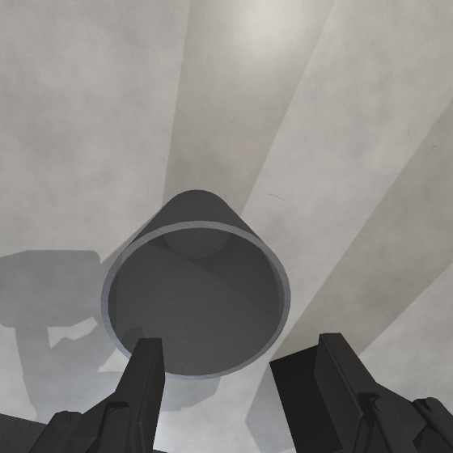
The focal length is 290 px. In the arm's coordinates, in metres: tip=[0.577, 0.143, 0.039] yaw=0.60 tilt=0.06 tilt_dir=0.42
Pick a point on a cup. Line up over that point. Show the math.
Cup: pixel (197, 290)
Going straight down, the gripper lands at: (217, 237)
Offset right in the image ≈ -0.017 m
Offset up in the image ≈ -0.022 m
Image right, in the arm's axes = (cos(yaw), sin(yaw)) = (cos(0.60), sin(0.60)) = (0.825, 0.565)
Image up, in the arm's axes = (-sin(yaw), cos(yaw)) = (-0.565, 0.825)
Move = offset right · image right + offset up · image up = -0.017 · (0.825, 0.565) + (-0.022) · (-0.565, 0.825) = (-0.002, -0.028) m
New position = tip + move = (0.577, 0.143) + (-0.002, -0.028) = (0.575, 0.115) m
Length of the move = √((-0.002)² + (-0.028)²) = 0.028 m
Lined up already (within 0.02 m)? 0.028 ≥ 0.02, so no
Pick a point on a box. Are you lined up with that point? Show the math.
Box: pixel (305, 404)
Going straight down, the gripper lands at: (217, 237)
Offset right in the image ≈ 0.069 m
Offset up in the image ≈ -0.133 m
Image right, in the arm's axes = (cos(yaw), sin(yaw)) = (cos(0.60), sin(0.60)) = (0.825, 0.565)
Image up, in the arm's axes = (-sin(yaw), cos(yaw)) = (-0.565, 0.825)
Move = offset right · image right + offset up · image up = 0.069 · (0.825, 0.565) + (-0.133) · (-0.565, 0.825) = (0.132, -0.071) m
New position = tip + move = (0.577, 0.143) + (0.132, -0.071) = (0.709, 0.072) m
Length of the move = √(0.132² + (-0.071)²) = 0.150 m
Lined up (within 0.02 m)? 0.150 ≥ 0.02, so no
